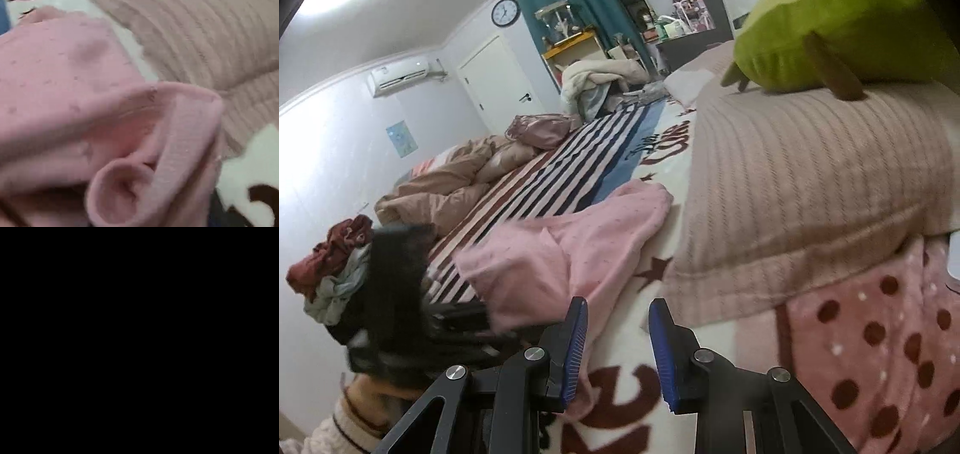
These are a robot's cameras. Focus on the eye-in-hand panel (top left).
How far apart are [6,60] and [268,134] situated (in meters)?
0.231

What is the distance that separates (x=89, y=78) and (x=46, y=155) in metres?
0.075

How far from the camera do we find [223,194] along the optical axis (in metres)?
0.149

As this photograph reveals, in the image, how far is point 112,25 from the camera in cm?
28.5

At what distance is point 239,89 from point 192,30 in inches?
2.60

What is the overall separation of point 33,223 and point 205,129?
0.096m

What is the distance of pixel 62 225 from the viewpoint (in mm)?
110

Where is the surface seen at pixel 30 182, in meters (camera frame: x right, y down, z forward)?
(-0.056, 0.033, 0.111)

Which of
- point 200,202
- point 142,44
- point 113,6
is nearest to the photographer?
point 200,202

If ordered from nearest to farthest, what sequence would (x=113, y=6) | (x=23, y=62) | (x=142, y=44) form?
(x=23, y=62) < (x=142, y=44) < (x=113, y=6)

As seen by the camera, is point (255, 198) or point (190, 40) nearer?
point (255, 198)

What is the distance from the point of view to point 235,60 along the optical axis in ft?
0.622

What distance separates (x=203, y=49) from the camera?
0.633 ft

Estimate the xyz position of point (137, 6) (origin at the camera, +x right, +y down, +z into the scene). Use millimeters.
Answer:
(-5, -120, 256)

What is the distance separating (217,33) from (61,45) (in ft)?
0.435

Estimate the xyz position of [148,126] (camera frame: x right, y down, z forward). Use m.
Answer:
(0.004, 0.006, 0.111)

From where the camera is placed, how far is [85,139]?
11.5 centimetres

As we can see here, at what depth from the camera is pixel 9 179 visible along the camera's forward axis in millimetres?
109

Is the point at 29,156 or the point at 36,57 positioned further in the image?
the point at 36,57

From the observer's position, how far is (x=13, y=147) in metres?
0.109

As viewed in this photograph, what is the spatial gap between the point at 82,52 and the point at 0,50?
8.2 centimetres

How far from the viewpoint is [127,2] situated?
27.0 cm

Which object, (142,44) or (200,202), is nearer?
(200,202)
